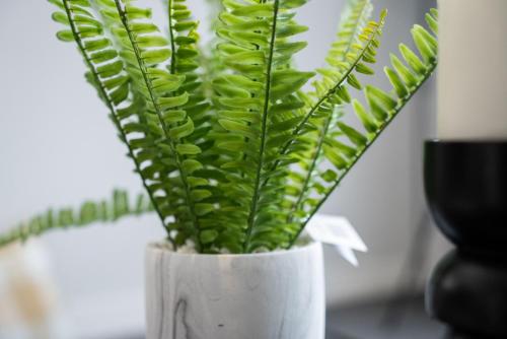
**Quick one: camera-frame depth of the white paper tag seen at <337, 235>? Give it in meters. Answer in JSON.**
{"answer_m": 0.609}

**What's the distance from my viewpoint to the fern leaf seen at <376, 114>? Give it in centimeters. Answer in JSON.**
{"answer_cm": 54.9}

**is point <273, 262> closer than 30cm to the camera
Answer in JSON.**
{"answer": false}

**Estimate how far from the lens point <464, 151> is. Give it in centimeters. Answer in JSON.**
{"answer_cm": 47.5}

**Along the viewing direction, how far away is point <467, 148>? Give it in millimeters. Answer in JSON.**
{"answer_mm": 473}

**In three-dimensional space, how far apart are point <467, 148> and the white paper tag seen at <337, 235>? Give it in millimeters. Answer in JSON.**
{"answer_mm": 157}

